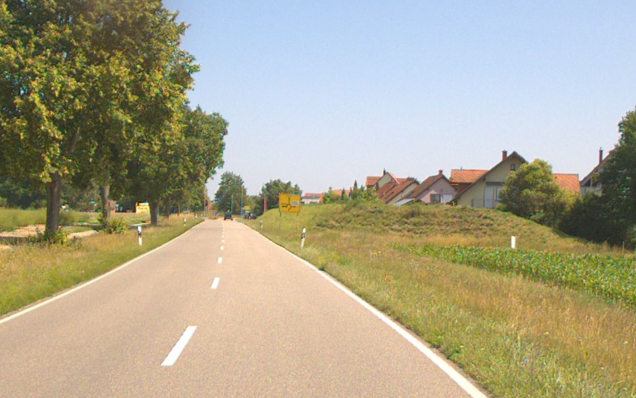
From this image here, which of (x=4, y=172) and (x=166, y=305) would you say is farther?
(x=4, y=172)

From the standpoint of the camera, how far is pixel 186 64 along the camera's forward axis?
1535 inches

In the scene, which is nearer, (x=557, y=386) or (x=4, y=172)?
(x=557, y=386)

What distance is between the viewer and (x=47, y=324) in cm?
1569

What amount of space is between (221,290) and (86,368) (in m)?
11.2

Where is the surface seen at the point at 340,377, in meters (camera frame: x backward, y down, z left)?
(-10.41, 1.64, -0.21)

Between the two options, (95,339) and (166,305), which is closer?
(95,339)

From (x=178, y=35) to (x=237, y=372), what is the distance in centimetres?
2900

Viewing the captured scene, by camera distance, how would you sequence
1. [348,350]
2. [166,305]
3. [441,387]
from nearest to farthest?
[441,387] → [348,350] → [166,305]

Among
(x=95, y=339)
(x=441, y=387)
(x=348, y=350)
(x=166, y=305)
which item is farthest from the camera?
(x=166, y=305)

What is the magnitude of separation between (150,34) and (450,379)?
29.8 meters

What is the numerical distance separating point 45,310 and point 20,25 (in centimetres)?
2090

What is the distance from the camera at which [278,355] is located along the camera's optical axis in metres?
12.0

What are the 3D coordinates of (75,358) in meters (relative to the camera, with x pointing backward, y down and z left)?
(-11.82, 1.66, 2.67)

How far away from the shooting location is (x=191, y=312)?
17.4 metres

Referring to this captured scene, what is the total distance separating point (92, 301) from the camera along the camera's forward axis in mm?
19895

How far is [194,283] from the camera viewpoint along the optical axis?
24658mm

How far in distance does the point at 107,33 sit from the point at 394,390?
98.7ft

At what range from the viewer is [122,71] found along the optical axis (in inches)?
1408

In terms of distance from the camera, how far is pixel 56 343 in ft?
43.5

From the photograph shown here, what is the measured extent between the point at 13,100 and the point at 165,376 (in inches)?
1067

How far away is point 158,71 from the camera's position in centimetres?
3795

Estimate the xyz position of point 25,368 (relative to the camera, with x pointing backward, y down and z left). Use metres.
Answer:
(-10.99, 1.65, 2.99)
